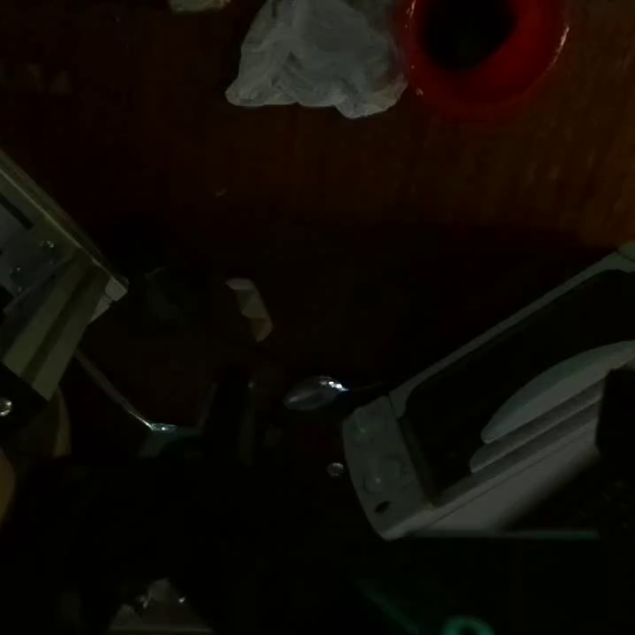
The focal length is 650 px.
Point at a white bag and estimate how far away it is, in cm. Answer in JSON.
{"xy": [318, 63], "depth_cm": 57.5}
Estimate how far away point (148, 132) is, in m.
0.599
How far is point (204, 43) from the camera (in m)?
0.572
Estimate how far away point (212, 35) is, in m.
0.570
